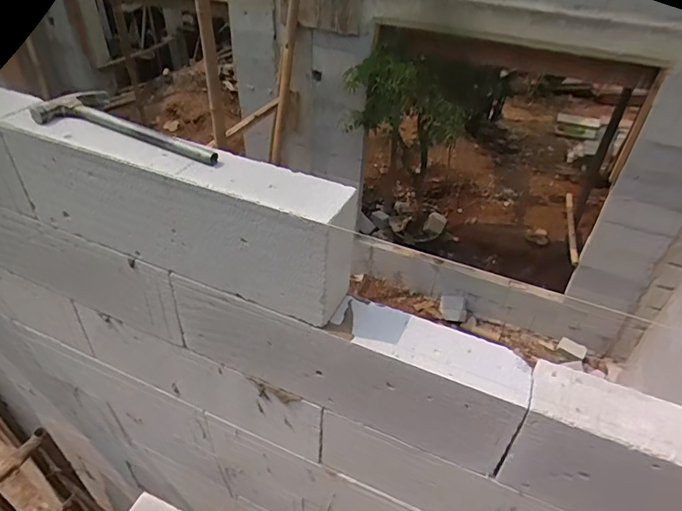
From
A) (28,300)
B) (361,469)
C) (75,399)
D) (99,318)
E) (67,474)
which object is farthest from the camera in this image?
(67,474)

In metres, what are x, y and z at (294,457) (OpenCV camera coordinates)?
(-0.102, 0.439, 1.039)

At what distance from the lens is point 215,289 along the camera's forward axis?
2.661 ft

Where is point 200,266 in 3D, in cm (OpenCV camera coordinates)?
(-23.4, 1.9, 79.9)

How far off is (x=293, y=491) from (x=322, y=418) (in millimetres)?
379

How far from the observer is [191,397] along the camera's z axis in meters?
1.098

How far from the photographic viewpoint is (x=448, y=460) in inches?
32.12

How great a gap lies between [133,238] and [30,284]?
0.482 meters

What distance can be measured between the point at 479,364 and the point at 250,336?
0.389 meters

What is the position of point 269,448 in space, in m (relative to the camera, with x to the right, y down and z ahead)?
(-0.160, 0.430, 1.061)

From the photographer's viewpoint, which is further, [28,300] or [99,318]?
[28,300]

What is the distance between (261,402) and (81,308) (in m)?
0.481

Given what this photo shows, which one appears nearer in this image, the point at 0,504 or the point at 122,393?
the point at 122,393

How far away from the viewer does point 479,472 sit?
799 millimetres

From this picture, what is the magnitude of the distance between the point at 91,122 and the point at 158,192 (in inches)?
8.12

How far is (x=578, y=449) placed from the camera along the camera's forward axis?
66.5cm

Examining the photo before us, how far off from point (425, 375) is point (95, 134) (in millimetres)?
657

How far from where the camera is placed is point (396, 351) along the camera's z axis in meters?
0.722

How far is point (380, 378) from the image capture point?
0.760 m

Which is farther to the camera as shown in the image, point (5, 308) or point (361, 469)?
point (5, 308)

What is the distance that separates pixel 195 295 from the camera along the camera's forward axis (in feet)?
2.774

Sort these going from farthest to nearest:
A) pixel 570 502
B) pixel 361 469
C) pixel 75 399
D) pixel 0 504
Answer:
pixel 0 504 > pixel 75 399 > pixel 361 469 > pixel 570 502

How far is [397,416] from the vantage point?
804 millimetres
